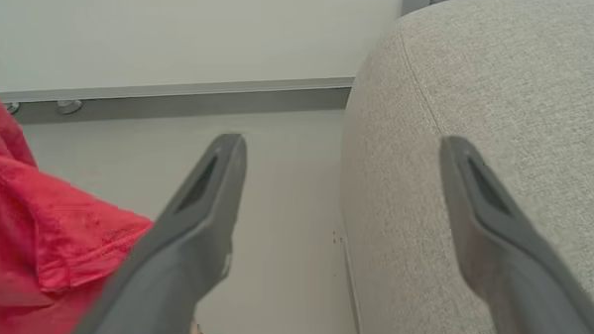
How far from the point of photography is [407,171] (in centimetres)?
31.7

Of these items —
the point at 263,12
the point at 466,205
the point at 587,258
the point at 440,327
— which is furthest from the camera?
the point at 263,12

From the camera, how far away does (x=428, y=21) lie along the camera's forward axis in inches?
15.40

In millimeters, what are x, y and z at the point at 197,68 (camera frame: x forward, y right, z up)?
(751, -154, 153)

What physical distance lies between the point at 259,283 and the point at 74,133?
0.423 m

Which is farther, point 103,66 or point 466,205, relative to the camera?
point 103,66

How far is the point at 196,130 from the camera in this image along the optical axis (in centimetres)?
80.8

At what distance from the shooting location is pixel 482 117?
29.6 cm

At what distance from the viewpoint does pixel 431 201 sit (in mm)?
288

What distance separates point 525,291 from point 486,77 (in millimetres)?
275

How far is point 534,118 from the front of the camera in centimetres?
28.0

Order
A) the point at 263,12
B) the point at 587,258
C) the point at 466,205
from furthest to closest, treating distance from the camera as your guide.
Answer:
the point at 263,12
the point at 587,258
the point at 466,205

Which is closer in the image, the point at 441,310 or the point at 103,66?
the point at 441,310

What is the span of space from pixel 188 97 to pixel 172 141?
110 millimetres

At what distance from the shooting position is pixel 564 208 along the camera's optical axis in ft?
0.782

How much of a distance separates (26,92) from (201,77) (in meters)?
0.273

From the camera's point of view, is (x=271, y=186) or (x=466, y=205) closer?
(x=466, y=205)

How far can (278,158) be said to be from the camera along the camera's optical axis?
0.756 meters

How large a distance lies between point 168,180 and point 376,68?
1.401 ft

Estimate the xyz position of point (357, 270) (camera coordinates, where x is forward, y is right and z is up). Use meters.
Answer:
(0.418, 0.051, -0.086)

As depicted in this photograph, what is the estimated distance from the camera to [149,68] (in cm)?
74.6

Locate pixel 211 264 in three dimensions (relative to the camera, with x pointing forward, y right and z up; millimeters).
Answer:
(91, -15, -17)

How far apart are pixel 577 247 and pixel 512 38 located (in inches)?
6.91
